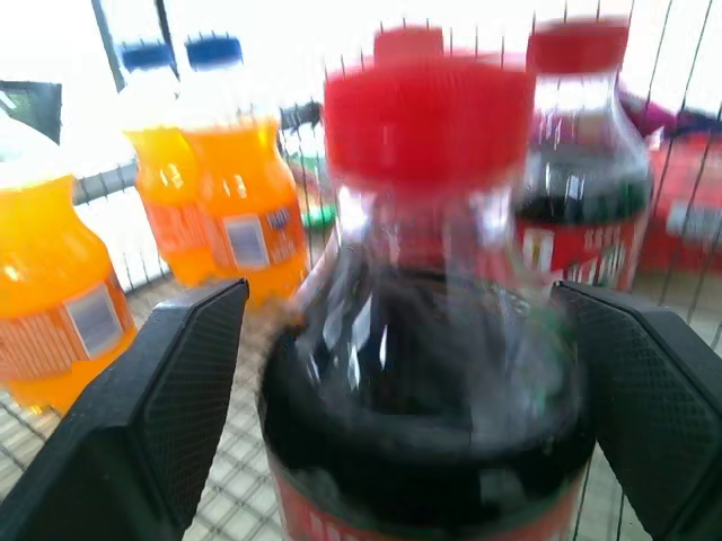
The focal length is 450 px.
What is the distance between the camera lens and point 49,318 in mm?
197

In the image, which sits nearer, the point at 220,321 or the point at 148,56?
the point at 220,321

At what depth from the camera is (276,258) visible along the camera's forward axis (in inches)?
11.13

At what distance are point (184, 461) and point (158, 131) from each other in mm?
248

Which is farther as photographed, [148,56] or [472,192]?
[148,56]

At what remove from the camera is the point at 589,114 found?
0.150 m

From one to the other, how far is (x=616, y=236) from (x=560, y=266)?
0.021 meters

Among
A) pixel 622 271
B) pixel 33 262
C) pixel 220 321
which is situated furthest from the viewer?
pixel 33 262

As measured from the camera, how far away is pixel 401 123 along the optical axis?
5.8 centimetres

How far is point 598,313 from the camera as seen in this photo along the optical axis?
0.261 feet

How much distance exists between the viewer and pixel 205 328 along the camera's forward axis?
74 millimetres

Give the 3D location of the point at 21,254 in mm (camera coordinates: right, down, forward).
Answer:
(-142, -7, 188)

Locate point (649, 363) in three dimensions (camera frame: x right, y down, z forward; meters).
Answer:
(0.044, 0.014, 0.066)

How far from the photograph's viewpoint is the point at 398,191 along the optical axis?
6.1 cm

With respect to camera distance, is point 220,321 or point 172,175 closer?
point 220,321

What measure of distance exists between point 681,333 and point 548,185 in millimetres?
94

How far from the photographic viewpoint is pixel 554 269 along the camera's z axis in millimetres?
161

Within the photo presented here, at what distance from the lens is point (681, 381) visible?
0.197ft

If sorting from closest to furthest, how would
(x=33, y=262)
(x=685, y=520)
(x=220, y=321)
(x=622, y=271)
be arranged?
(x=685, y=520)
(x=220, y=321)
(x=622, y=271)
(x=33, y=262)

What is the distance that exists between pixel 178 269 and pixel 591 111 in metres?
0.256

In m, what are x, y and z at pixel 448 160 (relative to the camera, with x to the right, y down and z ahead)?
(0.012, -0.015, 0.060)

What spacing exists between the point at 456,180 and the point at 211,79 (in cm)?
23.0

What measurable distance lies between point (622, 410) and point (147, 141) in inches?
10.95
